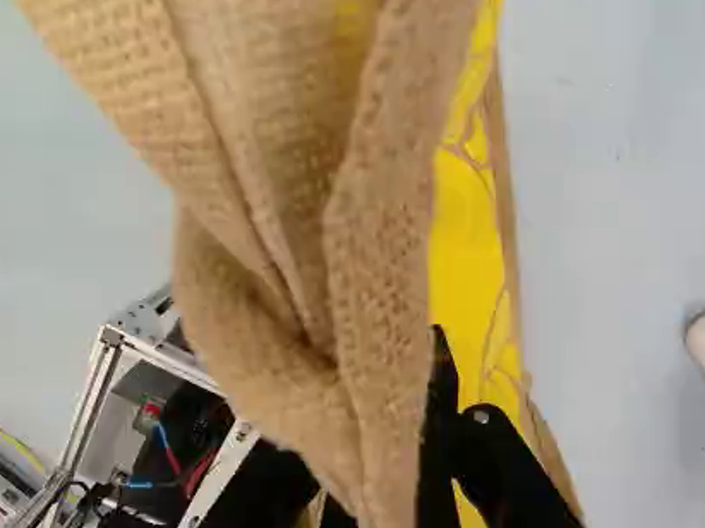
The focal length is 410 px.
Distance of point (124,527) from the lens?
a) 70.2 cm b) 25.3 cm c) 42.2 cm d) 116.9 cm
a) 70.2 cm
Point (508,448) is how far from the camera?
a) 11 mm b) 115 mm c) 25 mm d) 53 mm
b) 115 mm
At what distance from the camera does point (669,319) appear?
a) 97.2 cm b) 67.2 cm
a) 97.2 cm
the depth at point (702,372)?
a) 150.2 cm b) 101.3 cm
b) 101.3 cm
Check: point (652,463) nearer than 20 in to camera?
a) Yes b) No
b) No
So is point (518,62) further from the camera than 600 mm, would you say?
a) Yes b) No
a) Yes
